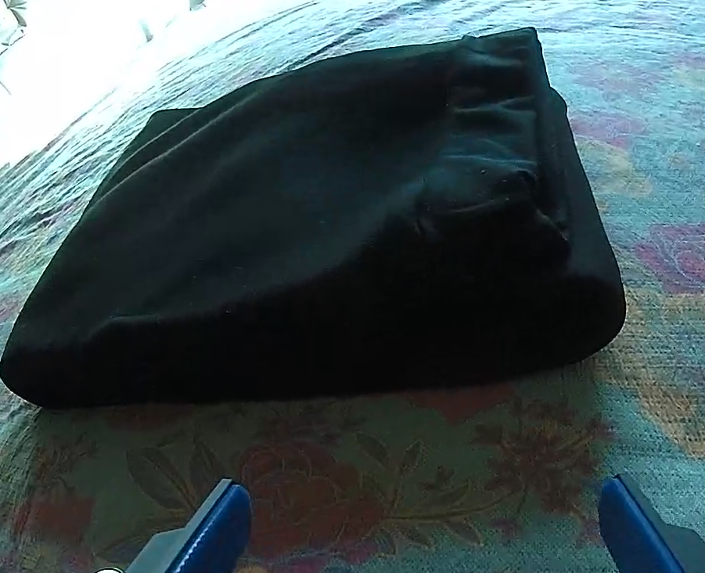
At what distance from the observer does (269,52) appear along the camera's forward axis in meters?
0.66

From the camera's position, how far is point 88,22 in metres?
1.23

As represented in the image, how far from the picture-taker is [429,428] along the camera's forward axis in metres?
0.16

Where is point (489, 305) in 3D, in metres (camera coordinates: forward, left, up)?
(0.150, -0.044, -0.006)

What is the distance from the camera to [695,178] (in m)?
0.21

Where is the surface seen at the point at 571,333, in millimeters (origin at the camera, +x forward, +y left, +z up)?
(147, -72, -15)

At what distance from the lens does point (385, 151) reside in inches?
8.09

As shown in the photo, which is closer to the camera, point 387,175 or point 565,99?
point 387,175

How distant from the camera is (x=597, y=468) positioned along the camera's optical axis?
0.13m

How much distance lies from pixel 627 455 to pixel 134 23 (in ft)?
6.03

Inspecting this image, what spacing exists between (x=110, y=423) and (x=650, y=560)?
0.733 feet

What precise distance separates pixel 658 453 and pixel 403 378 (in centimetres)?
9.2

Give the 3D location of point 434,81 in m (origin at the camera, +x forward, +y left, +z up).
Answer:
(0.224, -0.037, 0.103)

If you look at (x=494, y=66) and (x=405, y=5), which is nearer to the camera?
(x=494, y=66)

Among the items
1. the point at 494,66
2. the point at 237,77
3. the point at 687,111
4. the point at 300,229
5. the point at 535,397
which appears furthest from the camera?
the point at 237,77

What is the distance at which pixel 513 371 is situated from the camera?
0.16 m

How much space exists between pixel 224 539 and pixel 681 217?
232mm

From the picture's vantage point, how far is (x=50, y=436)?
0.21 metres

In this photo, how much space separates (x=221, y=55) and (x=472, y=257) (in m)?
0.80

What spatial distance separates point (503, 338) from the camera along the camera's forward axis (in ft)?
0.51

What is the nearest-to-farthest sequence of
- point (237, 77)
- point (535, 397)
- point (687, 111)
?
point (535, 397) → point (687, 111) → point (237, 77)

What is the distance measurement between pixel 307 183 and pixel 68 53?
147.1 centimetres

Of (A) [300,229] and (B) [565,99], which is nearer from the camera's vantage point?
(A) [300,229]
